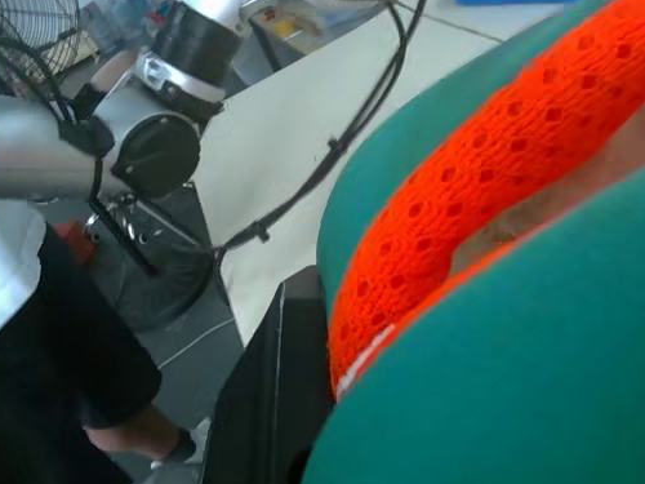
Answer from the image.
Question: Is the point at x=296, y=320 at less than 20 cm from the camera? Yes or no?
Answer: yes

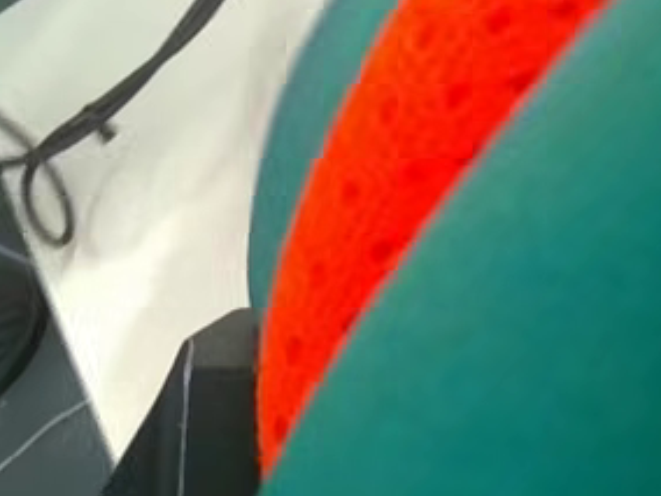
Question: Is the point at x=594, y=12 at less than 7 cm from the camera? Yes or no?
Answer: yes

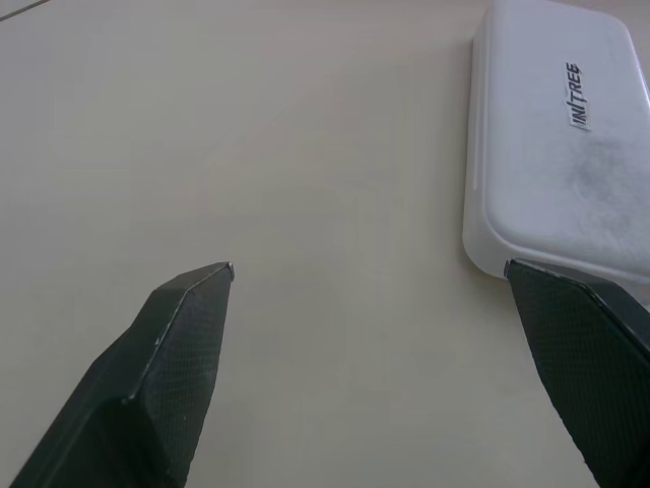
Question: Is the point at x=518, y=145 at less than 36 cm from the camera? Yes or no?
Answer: yes

